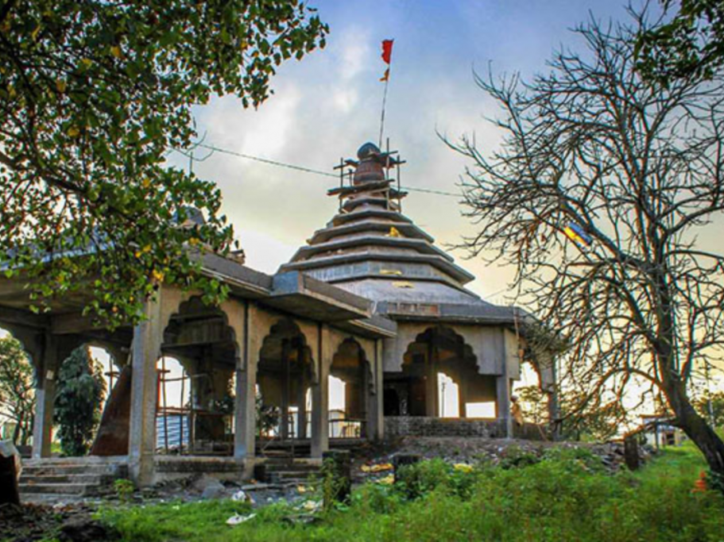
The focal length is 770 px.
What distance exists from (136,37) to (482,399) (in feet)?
79.0

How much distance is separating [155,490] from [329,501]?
14.8ft

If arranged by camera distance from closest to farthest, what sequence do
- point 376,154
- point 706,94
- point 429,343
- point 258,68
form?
point 258,68
point 706,94
point 429,343
point 376,154

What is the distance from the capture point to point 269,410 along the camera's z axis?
28.3 meters

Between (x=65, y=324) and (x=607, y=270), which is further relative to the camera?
(x=65, y=324)

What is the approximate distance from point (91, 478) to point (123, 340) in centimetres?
707

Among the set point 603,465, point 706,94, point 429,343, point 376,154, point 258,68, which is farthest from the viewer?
point 376,154

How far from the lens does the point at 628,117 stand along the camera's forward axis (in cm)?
1015

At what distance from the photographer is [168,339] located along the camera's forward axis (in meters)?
19.8

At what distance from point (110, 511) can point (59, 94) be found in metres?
5.06

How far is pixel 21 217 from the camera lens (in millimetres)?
7571

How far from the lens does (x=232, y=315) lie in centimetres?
1537

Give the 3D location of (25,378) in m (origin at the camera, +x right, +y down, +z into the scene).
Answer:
(-12.58, 4.02, 28.79)

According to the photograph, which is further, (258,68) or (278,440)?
(278,440)

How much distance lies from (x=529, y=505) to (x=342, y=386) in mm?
23424

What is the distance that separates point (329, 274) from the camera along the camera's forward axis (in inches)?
983

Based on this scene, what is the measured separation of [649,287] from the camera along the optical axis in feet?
30.9

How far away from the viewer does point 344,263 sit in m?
25.1

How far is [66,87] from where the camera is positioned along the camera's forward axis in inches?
228

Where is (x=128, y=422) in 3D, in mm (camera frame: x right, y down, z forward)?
(-4447, 2889, 14671)

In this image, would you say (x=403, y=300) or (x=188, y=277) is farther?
(x=403, y=300)

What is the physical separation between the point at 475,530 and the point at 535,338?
298 cm

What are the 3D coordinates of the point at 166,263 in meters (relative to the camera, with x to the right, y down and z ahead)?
(-1.79, -0.07, 7.06)
